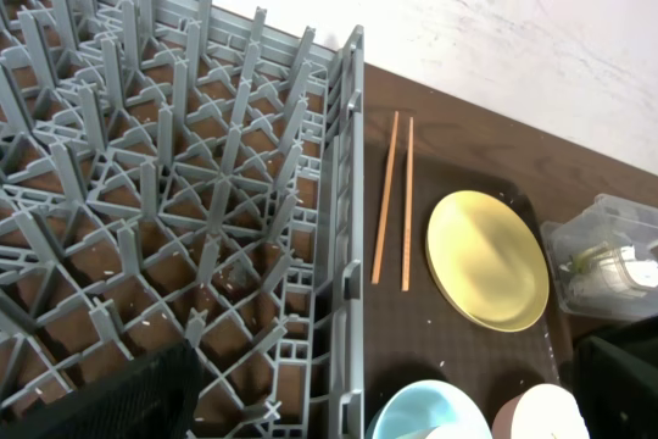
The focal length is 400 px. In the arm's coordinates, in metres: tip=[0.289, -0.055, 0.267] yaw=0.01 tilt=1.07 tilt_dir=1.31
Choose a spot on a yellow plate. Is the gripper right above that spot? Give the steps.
Yellow plate: at (484, 255)
Going straight down, the gripper lands at: (220, 428)
Error right in the image ~ 0.278 m
Error up in the image ~ 0.207 m
Image right, in the arm's axes = (cos(yaw), sin(yaw)) = (cos(0.01), sin(0.01)) = (1.000, 0.010)
Image up, in the arm's axes = (-sin(yaw), cos(yaw)) = (-0.010, 1.000)
Move = error right * image right + error up * image up = 0.278 * (1.000, 0.010) + 0.207 * (-0.010, 1.000) = (0.276, 0.210) m
Goal = tip + move = (0.289, -0.055) + (0.276, 0.210) = (0.565, 0.155) m
Distance to move = sqrt(0.276**2 + 0.210**2) = 0.347 m
Lined up (within 0.02 m)? 0.347 >= 0.02, so no
